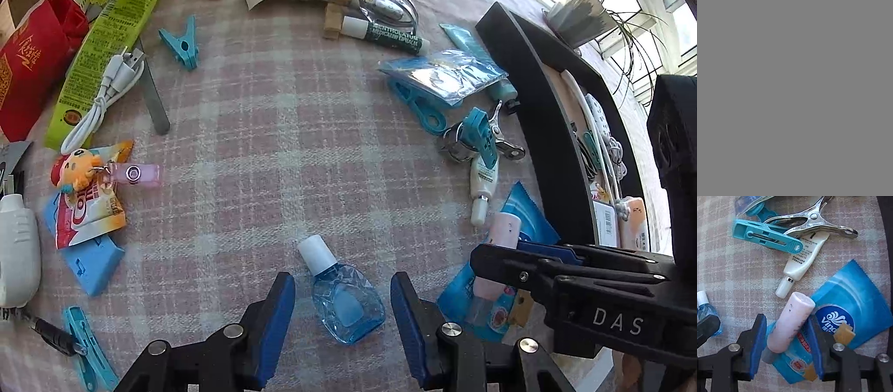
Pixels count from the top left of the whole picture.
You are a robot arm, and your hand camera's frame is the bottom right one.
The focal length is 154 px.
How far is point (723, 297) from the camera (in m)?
0.161
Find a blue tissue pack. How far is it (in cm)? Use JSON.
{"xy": [850, 309], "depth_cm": 11.5}
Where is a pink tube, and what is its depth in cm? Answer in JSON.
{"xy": [790, 321], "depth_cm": 10.9}
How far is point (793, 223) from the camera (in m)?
0.123
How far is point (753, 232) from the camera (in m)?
0.103
